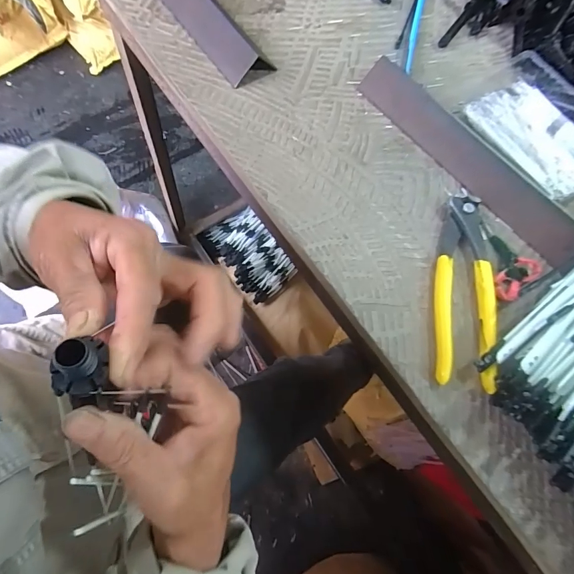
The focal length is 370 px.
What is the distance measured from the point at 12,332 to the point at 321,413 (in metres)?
0.39

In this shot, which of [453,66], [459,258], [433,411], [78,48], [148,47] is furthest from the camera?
[78,48]

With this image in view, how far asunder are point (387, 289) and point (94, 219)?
228mm

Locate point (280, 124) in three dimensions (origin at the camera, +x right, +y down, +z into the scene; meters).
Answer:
(-0.008, -0.154, 0.362)

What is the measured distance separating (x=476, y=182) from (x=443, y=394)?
0.656 feet

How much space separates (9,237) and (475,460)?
0.34m

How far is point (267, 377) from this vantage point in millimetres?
502

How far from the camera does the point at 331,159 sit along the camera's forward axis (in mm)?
355

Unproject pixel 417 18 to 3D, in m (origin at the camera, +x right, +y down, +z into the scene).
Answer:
(0.140, -0.295, 0.440)

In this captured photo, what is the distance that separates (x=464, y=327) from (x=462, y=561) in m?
0.90

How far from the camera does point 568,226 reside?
0.34 m

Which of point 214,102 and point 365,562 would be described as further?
point 365,562

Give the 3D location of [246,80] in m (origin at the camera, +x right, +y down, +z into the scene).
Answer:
(-0.043, -0.203, 0.373)

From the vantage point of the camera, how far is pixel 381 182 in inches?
14.05

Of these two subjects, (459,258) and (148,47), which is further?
(148,47)

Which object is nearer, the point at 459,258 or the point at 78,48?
the point at 459,258

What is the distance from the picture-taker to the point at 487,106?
1.309ft

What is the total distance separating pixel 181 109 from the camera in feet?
1.36

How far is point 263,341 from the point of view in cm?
100.3

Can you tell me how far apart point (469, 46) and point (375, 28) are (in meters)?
0.10

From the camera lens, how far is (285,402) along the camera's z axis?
46.0 cm

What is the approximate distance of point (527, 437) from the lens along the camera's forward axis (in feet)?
0.97

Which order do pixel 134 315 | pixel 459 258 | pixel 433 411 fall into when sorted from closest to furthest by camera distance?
pixel 134 315 → pixel 433 411 → pixel 459 258
